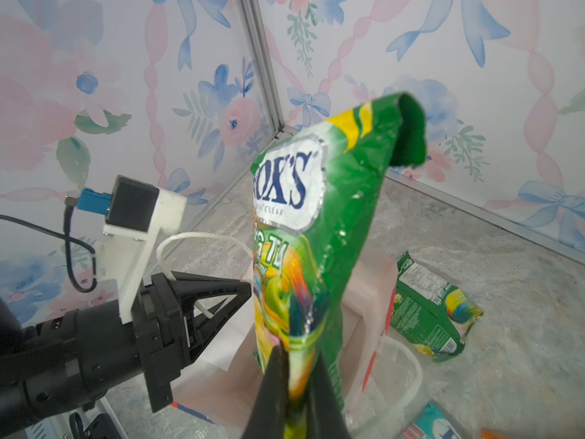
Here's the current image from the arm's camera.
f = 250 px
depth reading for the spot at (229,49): 576 millimeters
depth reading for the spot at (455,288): 430 millimeters
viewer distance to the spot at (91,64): 392 millimeters
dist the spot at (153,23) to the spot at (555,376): 856 millimeters
